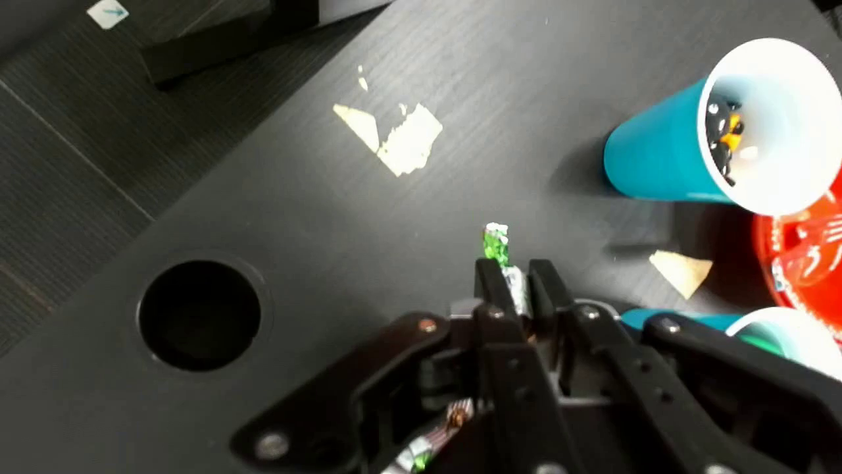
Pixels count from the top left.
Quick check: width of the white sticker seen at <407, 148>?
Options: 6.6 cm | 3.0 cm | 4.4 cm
3.0 cm
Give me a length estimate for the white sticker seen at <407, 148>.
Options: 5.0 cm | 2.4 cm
5.0 cm
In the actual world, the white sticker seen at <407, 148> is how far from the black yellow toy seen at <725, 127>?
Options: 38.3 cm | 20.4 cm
20.4 cm
